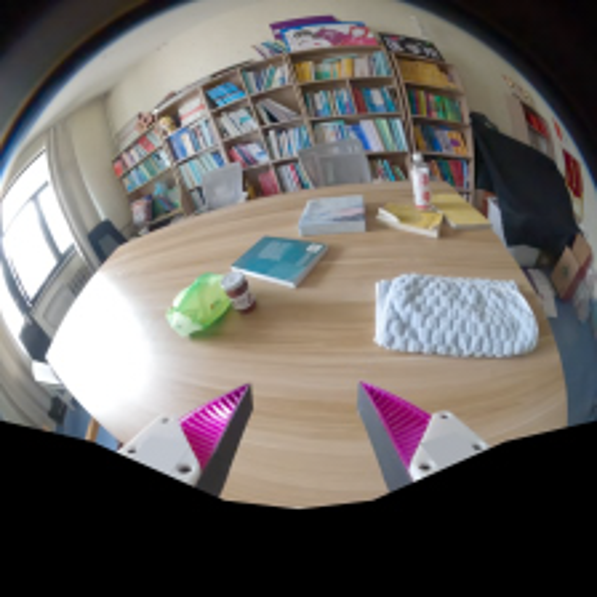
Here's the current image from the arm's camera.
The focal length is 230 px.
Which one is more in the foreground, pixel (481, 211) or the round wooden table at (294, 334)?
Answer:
Should be the round wooden table at (294, 334).
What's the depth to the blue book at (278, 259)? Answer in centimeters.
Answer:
I'd say 63.8 centimeters.
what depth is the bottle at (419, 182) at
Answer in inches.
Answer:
Roughly 23.9 inches from the viewpoint.
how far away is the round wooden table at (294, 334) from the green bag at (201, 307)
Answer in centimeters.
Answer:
Straight line: 22.9 centimeters.
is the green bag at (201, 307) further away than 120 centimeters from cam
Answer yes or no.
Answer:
No
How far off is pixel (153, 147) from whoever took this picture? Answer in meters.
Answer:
That's 1.729 meters.
